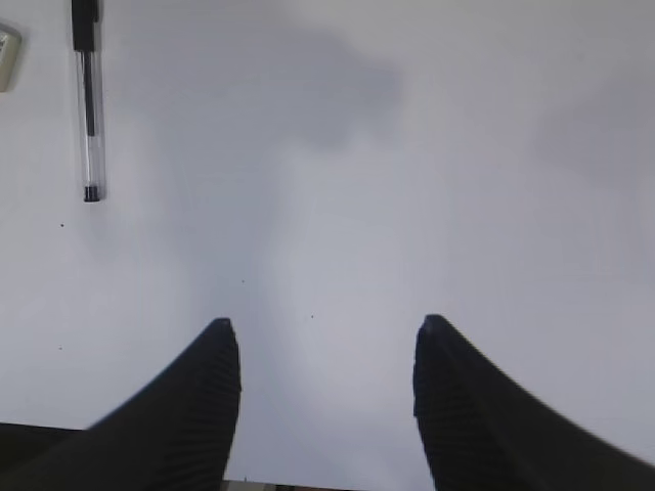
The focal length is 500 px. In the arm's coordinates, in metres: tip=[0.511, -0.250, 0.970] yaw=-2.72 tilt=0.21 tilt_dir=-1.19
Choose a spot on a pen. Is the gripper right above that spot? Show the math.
Pen: pixel (85, 101)
Where the gripper would land: (316, 205)
Error right in the image ≈ -0.128 m
Error up in the image ≈ 0.059 m
Image right, in the arm's axes = (cos(yaw), sin(yaw)) = (cos(-2.72), sin(-2.72)) = (-0.912, -0.409)
Image up, in the arm's axes = (-sin(yaw), cos(yaw)) = (0.409, -0.912)
Move = error right × image right + error up × image up = -0.128 × (-0.912, -0.409) + 0.059 × (0.409, -0.912) = (0.141, -0.001) m
Goal = tip + move = (0.511, -0.250) + (0.141, -0.001) = (0.652, -0.251) m
Distance to move = √(0.141² + (-0.001)²) = 0.141 m
Lined up (within 0.02 m)? 0.141 ≥ 0.02, so no
